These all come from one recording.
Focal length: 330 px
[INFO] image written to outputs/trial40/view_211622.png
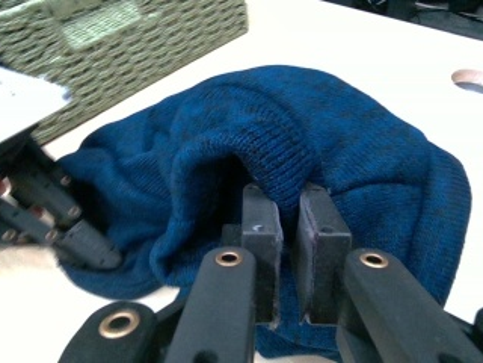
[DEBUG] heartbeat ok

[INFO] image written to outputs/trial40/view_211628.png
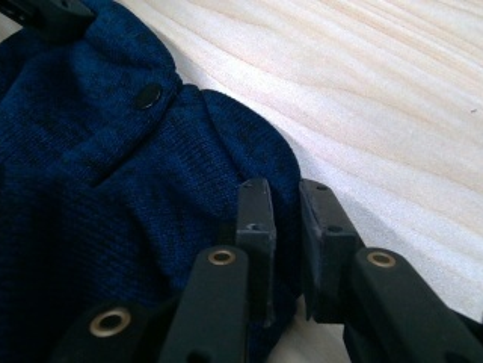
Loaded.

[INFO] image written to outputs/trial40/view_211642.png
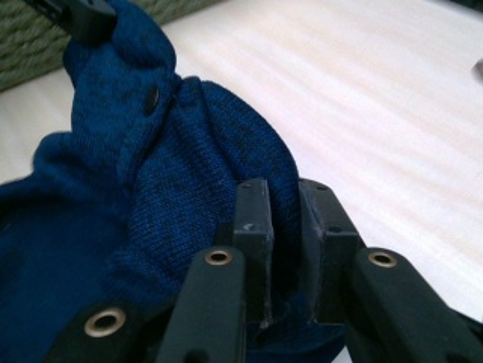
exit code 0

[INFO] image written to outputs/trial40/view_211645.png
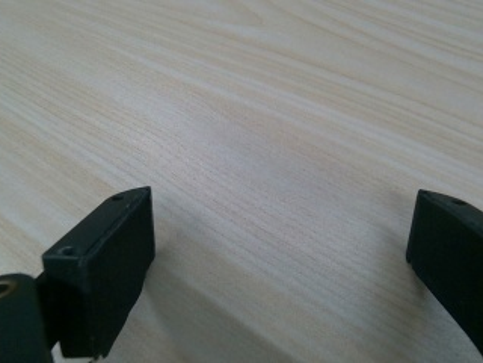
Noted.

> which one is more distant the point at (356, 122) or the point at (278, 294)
the point at (356, 122)
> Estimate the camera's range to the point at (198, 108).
13.2 centimetres
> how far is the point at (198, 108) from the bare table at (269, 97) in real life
2.9 centimetres
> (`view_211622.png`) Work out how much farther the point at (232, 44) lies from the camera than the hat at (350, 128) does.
31.5 centimetres
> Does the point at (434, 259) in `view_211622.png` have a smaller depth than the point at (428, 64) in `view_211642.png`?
yes
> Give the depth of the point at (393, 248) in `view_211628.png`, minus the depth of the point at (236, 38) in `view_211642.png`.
-23.7 centimetres
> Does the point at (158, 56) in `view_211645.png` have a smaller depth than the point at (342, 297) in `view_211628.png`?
no
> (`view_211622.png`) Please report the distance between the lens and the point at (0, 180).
19.9 centimetres
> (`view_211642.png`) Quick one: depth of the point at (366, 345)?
6.1 centimetres
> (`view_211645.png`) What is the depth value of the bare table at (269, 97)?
13.4 centimetres
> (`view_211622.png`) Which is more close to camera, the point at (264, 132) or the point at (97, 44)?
the point at (264, 132)
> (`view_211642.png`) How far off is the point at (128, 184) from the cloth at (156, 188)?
1.6 centimetres
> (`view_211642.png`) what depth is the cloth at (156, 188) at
10.6 centimetres
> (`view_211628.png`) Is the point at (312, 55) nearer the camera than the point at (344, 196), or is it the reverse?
the point at (344, 196)
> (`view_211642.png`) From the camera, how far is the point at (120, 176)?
11.8 centimetres
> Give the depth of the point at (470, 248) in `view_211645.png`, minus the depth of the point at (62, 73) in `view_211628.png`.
-6.4 centimetres
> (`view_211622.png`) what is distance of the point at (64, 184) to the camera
22.1 centimetres
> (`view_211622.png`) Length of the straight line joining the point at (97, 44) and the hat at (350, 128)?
30.9 centimetres
